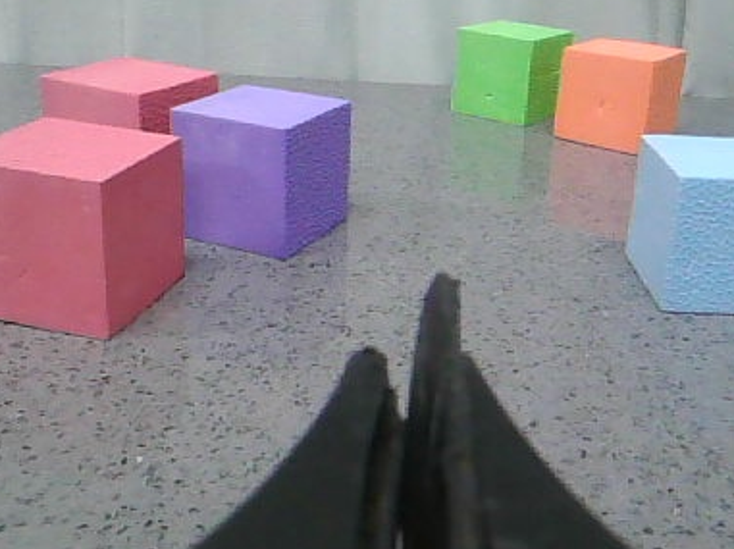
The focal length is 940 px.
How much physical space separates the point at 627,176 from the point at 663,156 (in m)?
0.166

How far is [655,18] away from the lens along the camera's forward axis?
728 millimetres

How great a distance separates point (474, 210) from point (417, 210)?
0.099 ft

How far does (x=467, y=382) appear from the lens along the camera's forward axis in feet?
0.355

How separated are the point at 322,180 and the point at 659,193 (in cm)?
15.1

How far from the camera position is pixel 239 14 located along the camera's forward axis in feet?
2.435

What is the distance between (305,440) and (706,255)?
1.010 feet

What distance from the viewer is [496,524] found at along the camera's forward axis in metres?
0.079

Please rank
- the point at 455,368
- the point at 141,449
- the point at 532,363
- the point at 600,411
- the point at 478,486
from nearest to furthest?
1. the point at 478,486
2. the point at 455,368
3. the point at 141,449
4. the point at 600,411
5. the point at 532,363

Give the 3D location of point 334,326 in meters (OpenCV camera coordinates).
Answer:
(-0.012, 0.020, 0.364)

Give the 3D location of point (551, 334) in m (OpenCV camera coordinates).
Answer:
(0.071, 0.023, 0.363)

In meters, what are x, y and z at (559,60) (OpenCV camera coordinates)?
(0.135, -0.150, 0.650)

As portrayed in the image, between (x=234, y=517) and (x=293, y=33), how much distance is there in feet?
2.297

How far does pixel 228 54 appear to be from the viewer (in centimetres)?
75.4

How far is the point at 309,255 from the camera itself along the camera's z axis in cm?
42.7

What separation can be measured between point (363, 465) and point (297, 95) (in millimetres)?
376

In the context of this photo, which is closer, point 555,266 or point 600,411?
point 600,411

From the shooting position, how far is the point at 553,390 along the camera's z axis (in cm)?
32.5

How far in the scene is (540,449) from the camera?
29.3 centimetres

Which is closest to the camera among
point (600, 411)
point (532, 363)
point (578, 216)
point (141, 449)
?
point (141, 449)

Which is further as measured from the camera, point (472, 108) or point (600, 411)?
point (472, 108)

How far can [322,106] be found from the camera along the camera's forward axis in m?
0.433

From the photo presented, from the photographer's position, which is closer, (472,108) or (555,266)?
(555,266)
